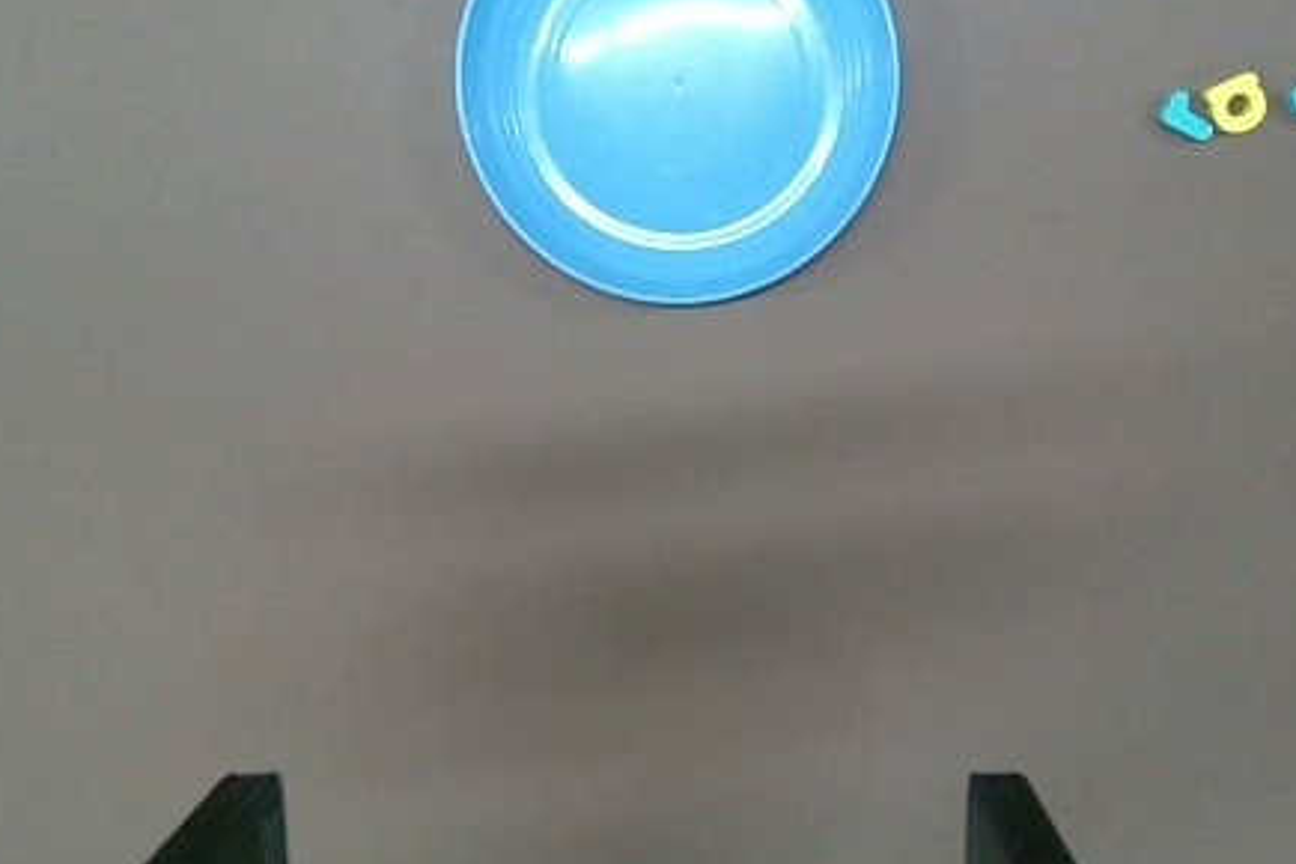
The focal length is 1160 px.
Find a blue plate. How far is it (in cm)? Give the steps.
Pixel: (677, 49)
Edges: (457, 75), (898, 75)
Span in the image = 898 - 457 = 441 px
True span ≈ 19.8 cm
Distance = focal length · true span / span in the image = 1160 · 19.8 / 441 = 52.1 cm
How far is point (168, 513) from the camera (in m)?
0.575
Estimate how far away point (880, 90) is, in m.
0.520
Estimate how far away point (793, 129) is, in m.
0.535
